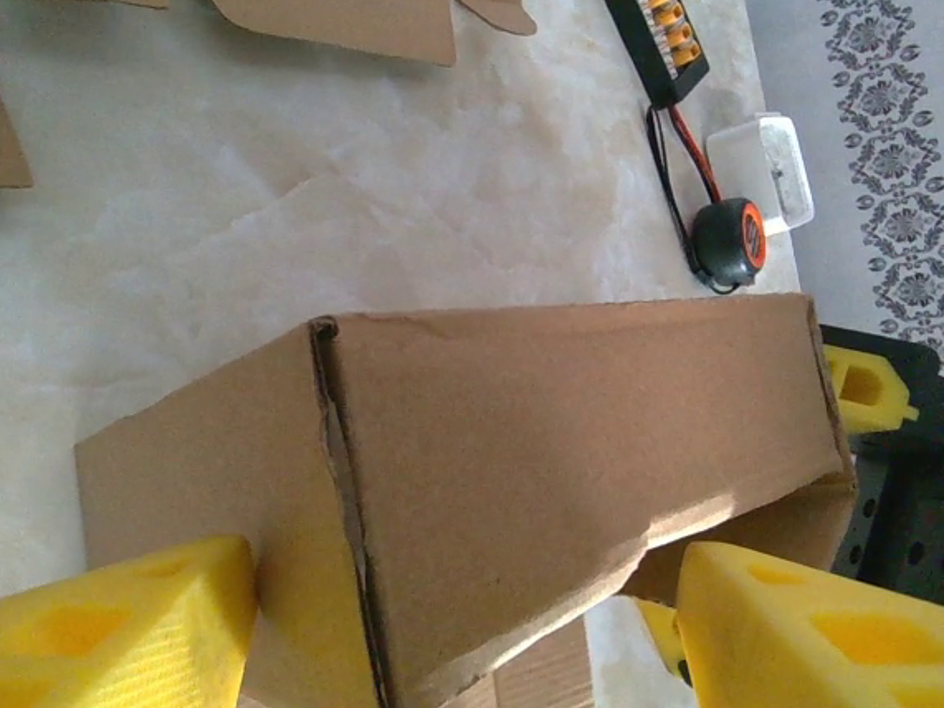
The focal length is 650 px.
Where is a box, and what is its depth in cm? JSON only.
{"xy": [443, 482], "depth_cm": 8.7}
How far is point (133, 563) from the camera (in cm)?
8.1
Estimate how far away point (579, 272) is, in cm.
36.4
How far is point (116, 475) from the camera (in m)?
0.16
